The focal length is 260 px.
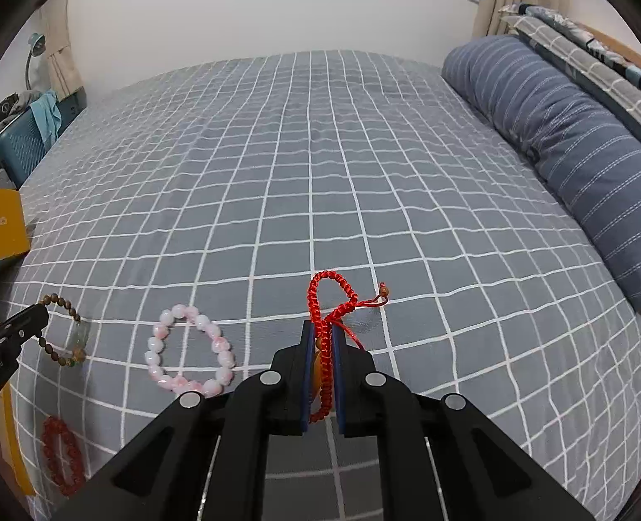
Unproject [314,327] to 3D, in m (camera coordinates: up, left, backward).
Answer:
(-0.030, 0.003, -0.113)

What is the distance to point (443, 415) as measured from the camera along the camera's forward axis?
56 mm

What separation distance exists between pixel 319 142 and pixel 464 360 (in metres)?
0.347

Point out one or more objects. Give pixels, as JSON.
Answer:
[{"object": "red bead bracelet", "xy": [62, 455]}, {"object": "pink-white bead bracelet", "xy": [189, 351]}, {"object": "red braided cord bracelet", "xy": [324, 302]}]

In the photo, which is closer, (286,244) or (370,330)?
(370,330)

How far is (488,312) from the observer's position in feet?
0.590

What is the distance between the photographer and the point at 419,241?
23.2 centimetres

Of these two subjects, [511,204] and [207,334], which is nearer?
[207,334]

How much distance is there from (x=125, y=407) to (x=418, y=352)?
218 mm

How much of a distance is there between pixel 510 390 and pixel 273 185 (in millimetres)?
312

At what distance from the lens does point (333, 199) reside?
0.273 metres

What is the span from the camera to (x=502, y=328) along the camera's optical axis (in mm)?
169

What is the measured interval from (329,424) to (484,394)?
0.113 meters

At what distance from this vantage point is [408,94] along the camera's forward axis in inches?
21.79

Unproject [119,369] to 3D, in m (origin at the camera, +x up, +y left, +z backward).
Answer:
(-0.083, 0.157, -0.141)

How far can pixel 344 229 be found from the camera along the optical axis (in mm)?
241

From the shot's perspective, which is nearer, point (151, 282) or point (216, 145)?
point (151, 282)

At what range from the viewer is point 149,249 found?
0.222 meters
